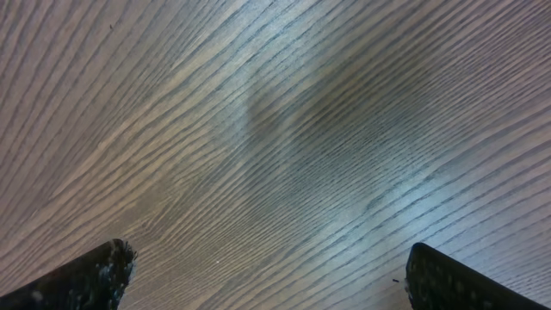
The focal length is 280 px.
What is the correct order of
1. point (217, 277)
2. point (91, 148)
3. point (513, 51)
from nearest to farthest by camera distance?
1. point (513, 51)
2. point (91, 148)
3. point (217, 277)

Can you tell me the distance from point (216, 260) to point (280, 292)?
0.065 m

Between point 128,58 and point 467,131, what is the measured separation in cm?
23.7

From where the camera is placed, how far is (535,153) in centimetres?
18.0

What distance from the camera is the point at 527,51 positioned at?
161mm

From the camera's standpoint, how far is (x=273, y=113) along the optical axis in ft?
0.644

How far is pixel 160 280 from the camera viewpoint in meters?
0.272

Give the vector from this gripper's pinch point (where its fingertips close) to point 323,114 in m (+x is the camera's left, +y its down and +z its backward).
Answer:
(-0.035, -0.062, -0.097)

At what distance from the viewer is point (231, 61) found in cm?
18.8

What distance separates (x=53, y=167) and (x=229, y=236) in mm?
165

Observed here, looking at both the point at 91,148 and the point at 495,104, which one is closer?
the point at 495,104

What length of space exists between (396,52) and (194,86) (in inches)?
5.33

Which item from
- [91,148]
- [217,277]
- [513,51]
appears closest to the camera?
[513,51]

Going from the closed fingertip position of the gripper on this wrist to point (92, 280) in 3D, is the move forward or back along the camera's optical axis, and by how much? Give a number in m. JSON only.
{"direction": "back", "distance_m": 0.023}

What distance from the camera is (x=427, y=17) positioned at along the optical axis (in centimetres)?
16.2

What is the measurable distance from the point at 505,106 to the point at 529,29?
4.3 cm

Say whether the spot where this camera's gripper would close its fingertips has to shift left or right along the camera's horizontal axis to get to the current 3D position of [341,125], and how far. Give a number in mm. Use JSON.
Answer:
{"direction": "right", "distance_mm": 47}

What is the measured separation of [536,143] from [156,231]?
0.294m

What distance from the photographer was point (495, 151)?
18.3 cm

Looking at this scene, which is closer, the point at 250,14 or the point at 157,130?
the point at 250,14

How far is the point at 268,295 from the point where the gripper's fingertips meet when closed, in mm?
190

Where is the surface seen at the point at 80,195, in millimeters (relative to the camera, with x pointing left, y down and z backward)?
(173, 38, -249)

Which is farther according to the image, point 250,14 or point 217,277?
point 217,277

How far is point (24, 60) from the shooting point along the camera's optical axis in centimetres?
21.1

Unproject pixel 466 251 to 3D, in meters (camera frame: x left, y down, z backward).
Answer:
(-0.148, 0.074, -0.212)

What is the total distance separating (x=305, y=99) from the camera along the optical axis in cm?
19.0

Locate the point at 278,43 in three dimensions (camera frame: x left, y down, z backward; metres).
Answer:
(-0.004, -0.071, -0.180)
